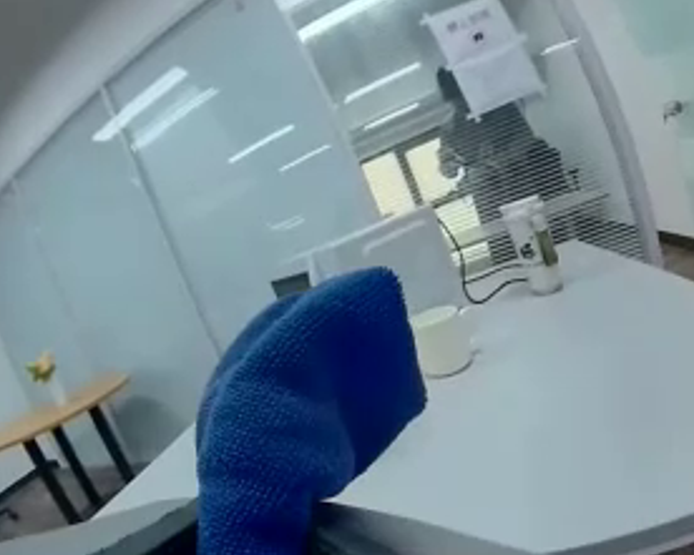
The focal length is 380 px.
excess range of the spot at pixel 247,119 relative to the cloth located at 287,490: 1.62 m.
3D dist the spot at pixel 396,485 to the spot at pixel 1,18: 3.25 m.
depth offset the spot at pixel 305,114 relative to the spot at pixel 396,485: 1.27 m.
